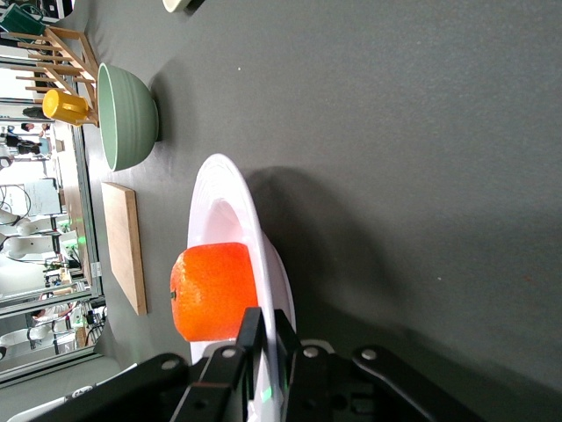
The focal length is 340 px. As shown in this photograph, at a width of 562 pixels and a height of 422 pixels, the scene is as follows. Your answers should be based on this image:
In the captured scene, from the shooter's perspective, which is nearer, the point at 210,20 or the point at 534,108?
the point at 534,108

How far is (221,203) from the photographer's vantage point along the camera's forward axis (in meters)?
0.244

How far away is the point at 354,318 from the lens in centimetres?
18.2

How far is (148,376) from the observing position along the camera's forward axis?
4.17 inches

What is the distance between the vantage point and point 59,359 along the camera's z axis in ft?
4.005

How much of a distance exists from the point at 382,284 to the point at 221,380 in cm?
9.1

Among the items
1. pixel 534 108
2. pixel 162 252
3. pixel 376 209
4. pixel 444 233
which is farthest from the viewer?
pixel 162 252

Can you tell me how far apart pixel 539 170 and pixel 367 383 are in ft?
0.280

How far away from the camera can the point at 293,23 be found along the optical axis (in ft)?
0.643

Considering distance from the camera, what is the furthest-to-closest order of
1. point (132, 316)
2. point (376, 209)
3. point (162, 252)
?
point (132, 316)
point (162, 252)
point (376, 209)

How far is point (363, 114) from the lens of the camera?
0.162 m

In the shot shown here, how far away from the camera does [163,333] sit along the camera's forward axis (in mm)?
556

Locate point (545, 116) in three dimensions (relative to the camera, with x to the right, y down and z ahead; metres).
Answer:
(0.081, -0.029, 0.104)

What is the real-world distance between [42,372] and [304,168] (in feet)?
4.608

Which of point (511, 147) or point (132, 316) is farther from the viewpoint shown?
point (132, 316)

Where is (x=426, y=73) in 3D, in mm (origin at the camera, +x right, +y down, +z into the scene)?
(56, -55, 134)

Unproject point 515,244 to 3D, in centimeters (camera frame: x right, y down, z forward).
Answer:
(7.9, 1.1, 11.4)

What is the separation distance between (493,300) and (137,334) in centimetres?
80.6

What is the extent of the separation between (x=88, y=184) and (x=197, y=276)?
1.801 meters

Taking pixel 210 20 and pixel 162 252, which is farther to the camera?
pixel 162 252

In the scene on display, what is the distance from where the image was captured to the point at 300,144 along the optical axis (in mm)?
203

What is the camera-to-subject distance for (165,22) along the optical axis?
375mm

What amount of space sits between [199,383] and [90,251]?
1.974 m
